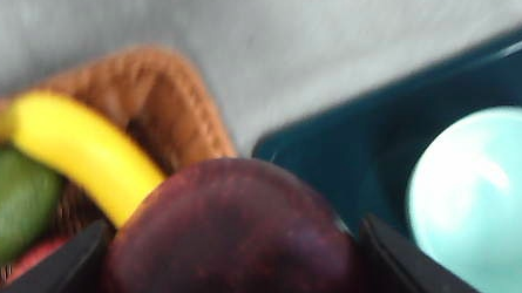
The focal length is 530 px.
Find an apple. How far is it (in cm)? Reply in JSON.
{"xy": [234, 281], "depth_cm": 9.1}
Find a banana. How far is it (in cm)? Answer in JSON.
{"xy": [59, 131], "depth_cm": 30.6}
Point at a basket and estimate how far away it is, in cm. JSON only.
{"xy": [148, 88], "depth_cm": 34.2}
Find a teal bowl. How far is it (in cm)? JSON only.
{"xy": [504, 190], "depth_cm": 37.1}
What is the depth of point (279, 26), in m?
0.406
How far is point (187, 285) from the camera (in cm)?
9.2
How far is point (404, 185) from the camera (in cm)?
38.2
